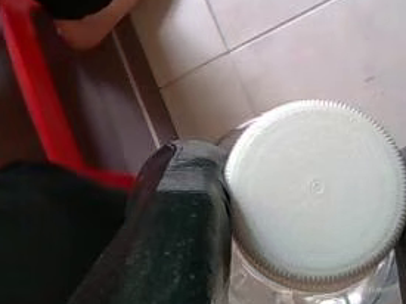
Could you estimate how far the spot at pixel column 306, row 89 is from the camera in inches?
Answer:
27.4 inches
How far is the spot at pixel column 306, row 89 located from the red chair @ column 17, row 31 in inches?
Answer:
12.6 inches
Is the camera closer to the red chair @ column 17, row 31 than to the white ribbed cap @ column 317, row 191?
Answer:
no
